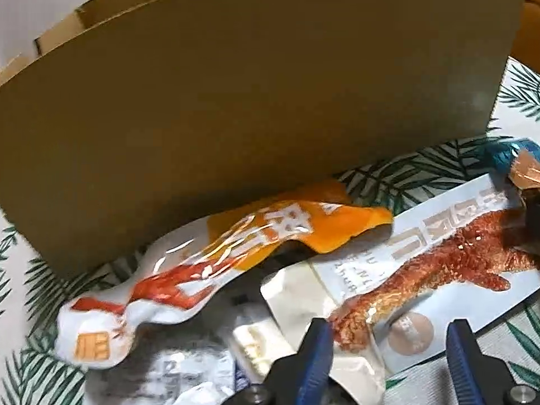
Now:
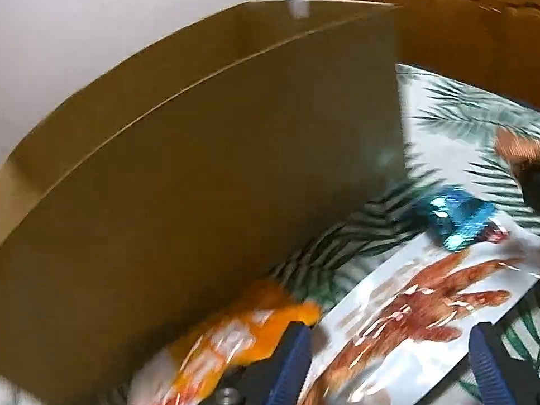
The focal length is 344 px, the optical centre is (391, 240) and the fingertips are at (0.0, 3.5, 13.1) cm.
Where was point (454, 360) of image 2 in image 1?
[502, 308]
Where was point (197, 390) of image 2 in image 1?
[236, 261]
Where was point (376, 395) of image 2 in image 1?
[419, 328]
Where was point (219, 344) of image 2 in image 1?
[271, 224]
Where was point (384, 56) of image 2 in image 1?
[508, 8]
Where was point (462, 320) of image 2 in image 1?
[513, 274]
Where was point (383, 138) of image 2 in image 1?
[483, 82]
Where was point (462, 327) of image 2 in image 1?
[511, 281]
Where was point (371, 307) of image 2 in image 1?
[425, 234]
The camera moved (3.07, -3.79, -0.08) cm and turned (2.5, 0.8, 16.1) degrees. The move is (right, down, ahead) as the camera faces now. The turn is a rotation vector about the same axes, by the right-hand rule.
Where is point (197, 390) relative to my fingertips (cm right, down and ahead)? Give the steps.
In image 1: (236, 261)
Lens distortion: too large to triangulate
Estimated depth ≈ 13.1 cm
Right of the camera ≈ -9.1 cm
Down from the camera ≈ 7.0 cm
From the fingertips = (right, down, depth) - fingertips = (-9.1, 7.0, 13.1) - (0.0, 3.5, 13.1) = (-9.1, 3.5, 0.0) cm
Between the fingers? no
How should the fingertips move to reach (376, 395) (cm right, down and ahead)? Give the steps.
In image 1: (419, 328)
Lens distortion: too large to triangulate
Estimated depth ≈ 14.0 cm
Right of the camera ≈ -0.7 cm
Down from the camera ≈ 6.8 cm
From the fingertips = (right, down, depth) - fingertips = (-0.7, 6.8, 14.0) - (0.0, 3.5, 13.1) = (-0.7, 3.3, 0.9) cm
Between the fingers? no
